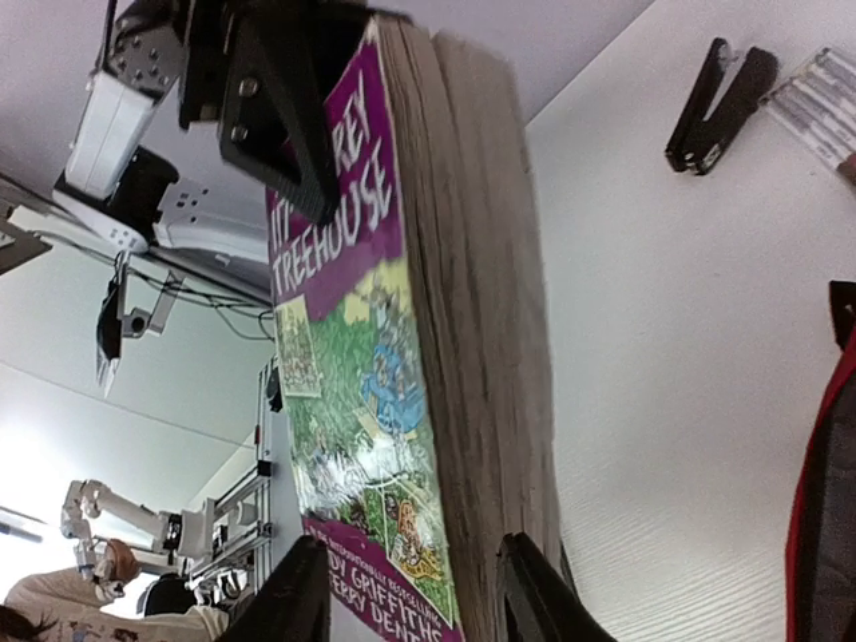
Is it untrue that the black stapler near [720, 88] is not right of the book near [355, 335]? Yes
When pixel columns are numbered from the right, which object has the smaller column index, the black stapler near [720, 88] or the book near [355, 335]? The black stapler
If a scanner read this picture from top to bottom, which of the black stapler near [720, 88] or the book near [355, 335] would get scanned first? The black stapler
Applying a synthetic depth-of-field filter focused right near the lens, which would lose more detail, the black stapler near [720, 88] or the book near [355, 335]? The black stapler
